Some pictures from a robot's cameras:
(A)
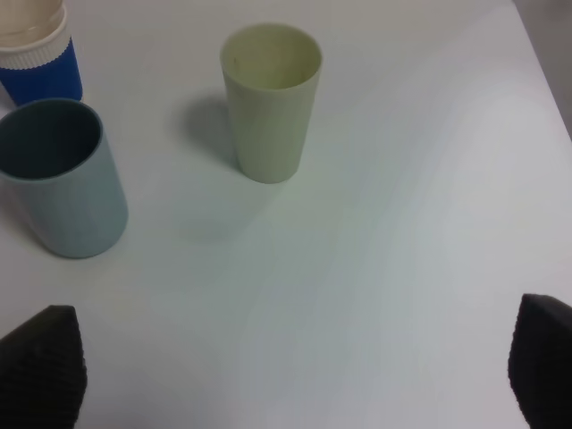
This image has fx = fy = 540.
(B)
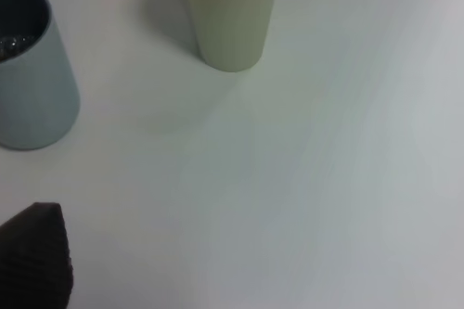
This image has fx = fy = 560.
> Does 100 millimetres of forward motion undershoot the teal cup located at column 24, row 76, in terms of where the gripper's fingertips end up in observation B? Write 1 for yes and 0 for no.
1
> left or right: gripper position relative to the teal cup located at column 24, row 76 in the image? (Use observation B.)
Right.
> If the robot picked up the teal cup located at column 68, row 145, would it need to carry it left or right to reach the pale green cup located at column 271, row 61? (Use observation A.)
Right.
